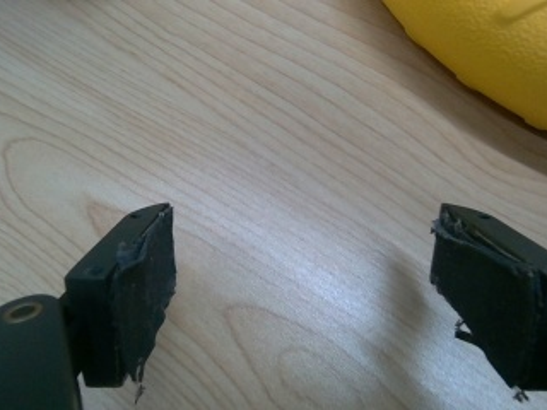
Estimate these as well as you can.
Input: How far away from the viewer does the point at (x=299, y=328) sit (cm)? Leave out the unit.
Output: 10.7
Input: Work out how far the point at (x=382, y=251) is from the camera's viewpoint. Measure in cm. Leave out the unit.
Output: 11.8
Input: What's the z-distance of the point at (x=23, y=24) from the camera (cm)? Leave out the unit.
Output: 15.9
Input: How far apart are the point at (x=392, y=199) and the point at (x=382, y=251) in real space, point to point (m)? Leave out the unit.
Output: 0.020
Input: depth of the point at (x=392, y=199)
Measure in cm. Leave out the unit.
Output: 12.6
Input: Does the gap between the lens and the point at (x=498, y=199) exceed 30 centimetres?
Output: No.
